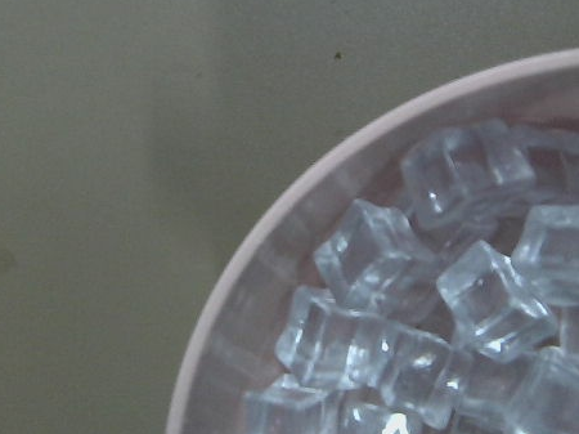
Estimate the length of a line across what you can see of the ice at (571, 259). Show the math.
True size ≈ 2.9 cm
Edge pixels: (569, 306), (575, 206)
Size in the image = sqrt((575 - 569)^2 + (306 - 206)^2) = 100 px
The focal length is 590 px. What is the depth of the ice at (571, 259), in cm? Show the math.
Distance = focal length * true size / size in the image = 590 * 2.9 / 100 = 17.1 cm
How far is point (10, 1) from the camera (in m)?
0.24
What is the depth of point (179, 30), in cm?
23.3
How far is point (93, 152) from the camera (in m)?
0.24
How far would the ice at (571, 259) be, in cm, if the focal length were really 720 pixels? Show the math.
Distance = focal length * true size / size in the image = 720 * 2.9 / 100 = 20.9 cm
